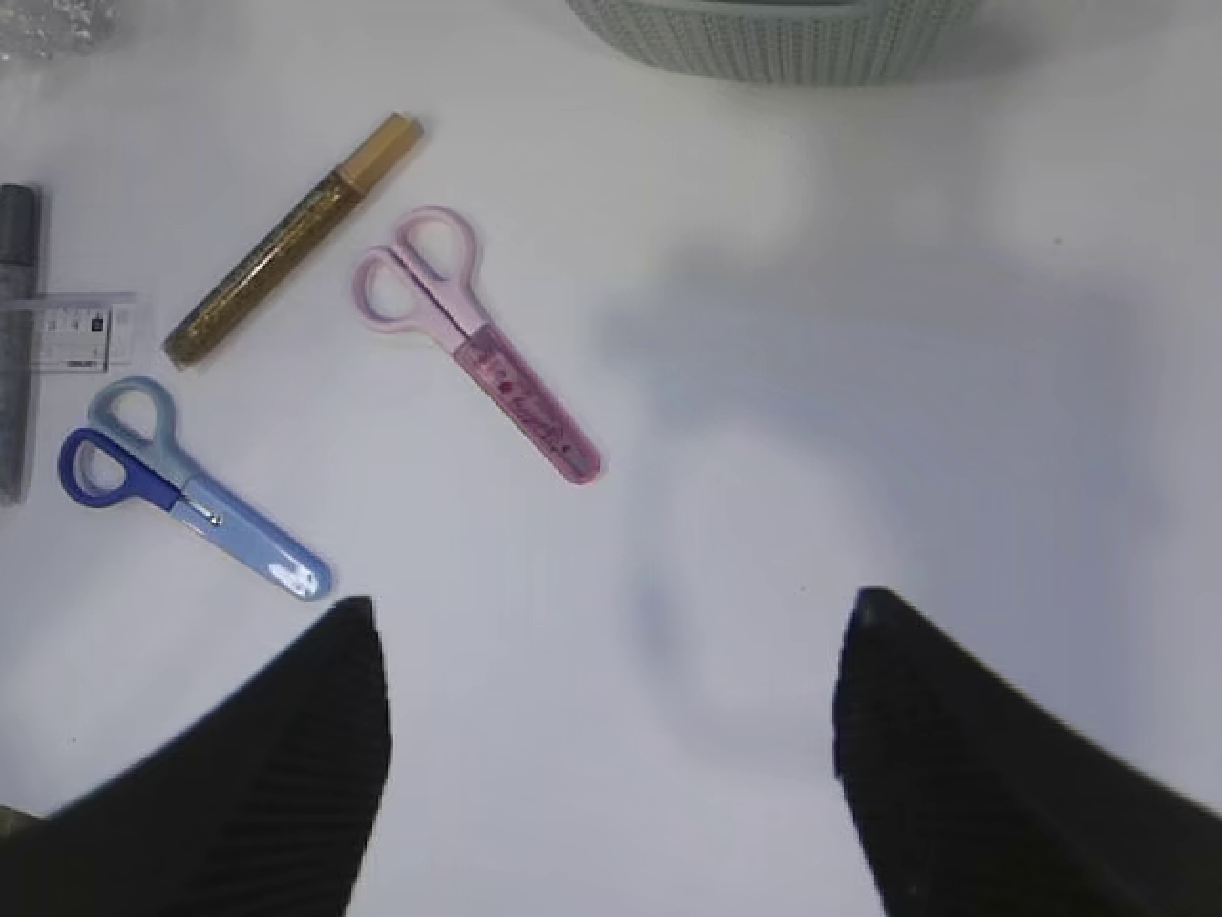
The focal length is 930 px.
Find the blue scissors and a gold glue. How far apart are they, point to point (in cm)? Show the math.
Blue scissors: at (182, 505), depth ≈ 36.2 cm
Gold glue: at (296, 237), depth ≈ 35.8 cm
Offset in the image plane ≈ 11.1 cm
Depth offset = 36.2 - 35.8 = 0.4 cm
Total distance = sqrt(offset in the image plane^2 + depth offset^2) = sqrt(11.1^2 + 0.4^2) = 11.1 cm
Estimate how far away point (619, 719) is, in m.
0.327
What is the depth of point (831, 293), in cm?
32.6
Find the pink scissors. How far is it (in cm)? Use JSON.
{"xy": [480, 344], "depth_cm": 34.6}
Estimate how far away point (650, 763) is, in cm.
32.4
